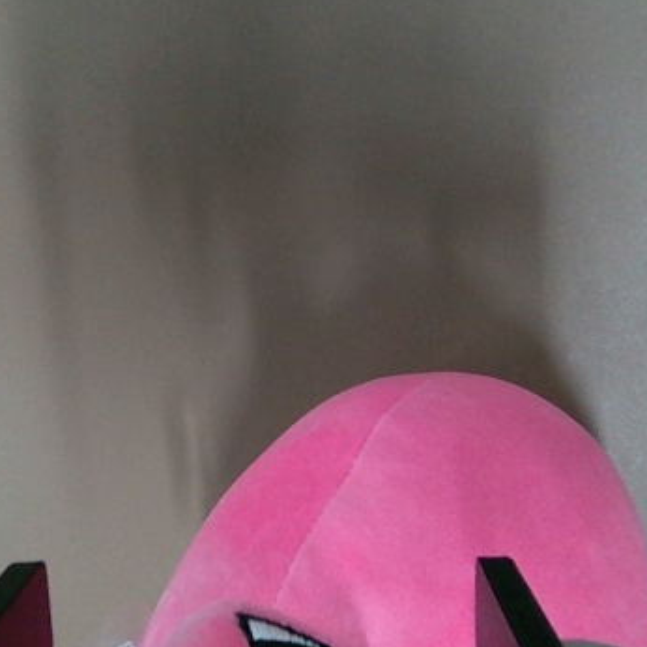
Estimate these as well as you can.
What's the gripper-frame vertical offset between the gripper's line and the hot-pink plush toy at pixel (313, 621)? (in centimetres)

down by 0.8 cm

distance left right from fingers to the hot-pink plush toy at pixel (313, 621)? (in centimetres)

right by 1.1 cm

